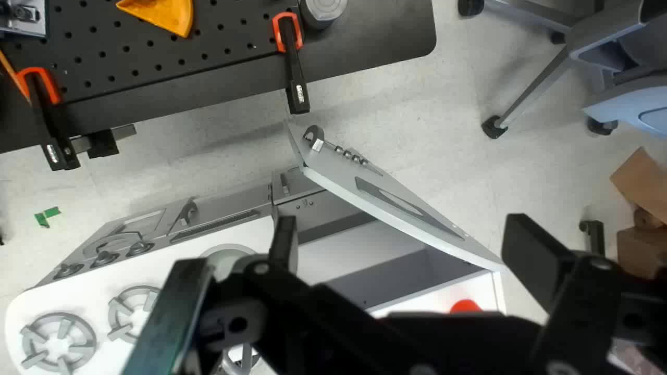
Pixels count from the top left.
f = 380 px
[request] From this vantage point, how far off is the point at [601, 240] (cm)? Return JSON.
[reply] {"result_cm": 138.0}
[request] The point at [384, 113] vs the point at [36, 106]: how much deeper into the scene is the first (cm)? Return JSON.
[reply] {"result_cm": 82.6}
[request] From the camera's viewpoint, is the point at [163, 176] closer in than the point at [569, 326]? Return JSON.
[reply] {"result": false}
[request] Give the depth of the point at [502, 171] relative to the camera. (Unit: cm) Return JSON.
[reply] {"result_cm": 131.5}
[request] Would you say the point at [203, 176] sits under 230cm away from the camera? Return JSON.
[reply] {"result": true}
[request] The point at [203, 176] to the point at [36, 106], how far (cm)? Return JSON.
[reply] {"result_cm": 78.6}
